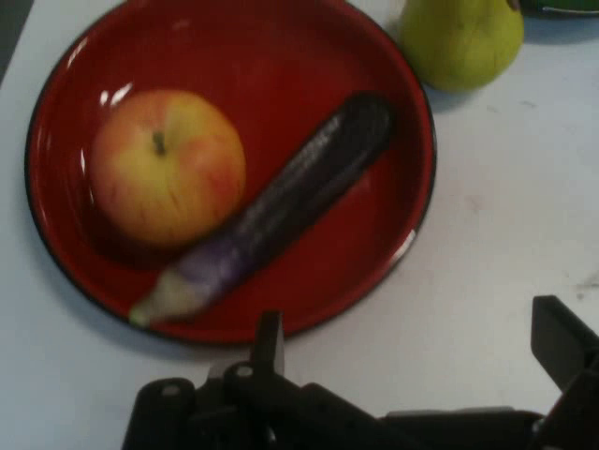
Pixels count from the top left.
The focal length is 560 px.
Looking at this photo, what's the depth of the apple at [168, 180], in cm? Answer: 28.6 centimeters
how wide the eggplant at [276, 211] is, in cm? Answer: 3.2 centimeters
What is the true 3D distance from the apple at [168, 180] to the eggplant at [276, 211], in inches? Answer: 2.6 inches
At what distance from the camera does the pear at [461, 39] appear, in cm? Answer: 33.8 centimeters
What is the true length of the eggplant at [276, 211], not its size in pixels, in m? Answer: 0.190 meters
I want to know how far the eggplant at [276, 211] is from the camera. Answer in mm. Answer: 324 millimeters
